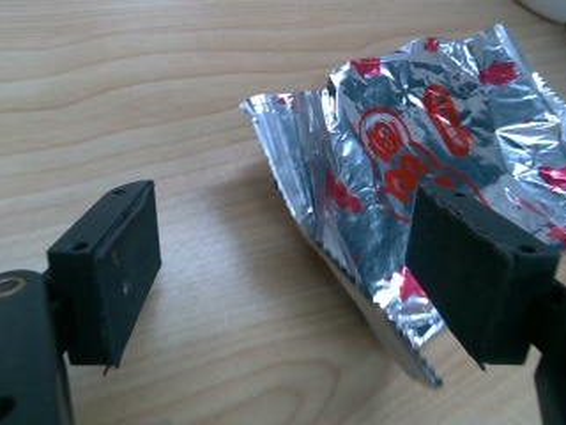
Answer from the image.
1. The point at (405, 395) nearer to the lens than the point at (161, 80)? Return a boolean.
true
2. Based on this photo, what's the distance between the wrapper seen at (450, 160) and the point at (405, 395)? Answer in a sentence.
In the real scene, the wrapper seen at (450, 160) and the point at (405, 395) are separated by 95 mm, point to point.
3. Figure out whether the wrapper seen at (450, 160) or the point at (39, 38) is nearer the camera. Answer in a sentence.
Of the wrapper seen at (450, 160) and the point at (39, 38), the one nearer the lens is the point at (39, 38).
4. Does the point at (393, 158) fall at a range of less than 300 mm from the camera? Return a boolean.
true
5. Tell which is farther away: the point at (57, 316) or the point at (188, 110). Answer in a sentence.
Of the point at (57, 316) and the point at (188, 110), the one sitting further away is the point at (188, 110).
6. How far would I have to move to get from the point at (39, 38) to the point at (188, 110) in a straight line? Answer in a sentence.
From the point at (39, 38) to the point at (188, 110) it is 61 mm.
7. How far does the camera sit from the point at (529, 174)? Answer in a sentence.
The point at (529, 174) is at a depth of 172 mm.
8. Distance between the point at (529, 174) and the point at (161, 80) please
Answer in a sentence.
The Euclidean distance from the point at (529, 174) to the point at (161, 80) measures 159 mm.
